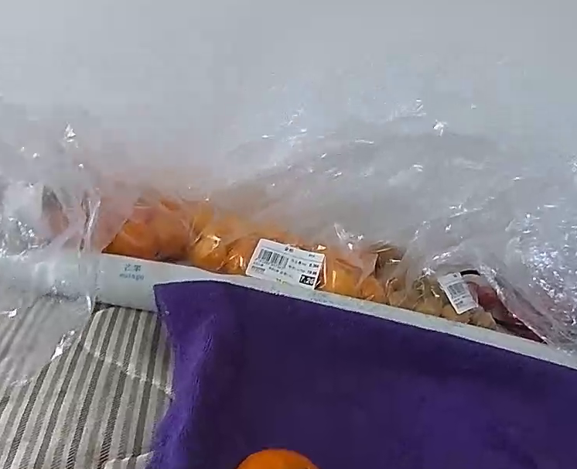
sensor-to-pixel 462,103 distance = 44.2 centimetres
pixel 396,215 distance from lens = 43.7 centimetres
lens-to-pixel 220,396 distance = 22.3 centimetres
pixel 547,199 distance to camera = 41.3 centimetres
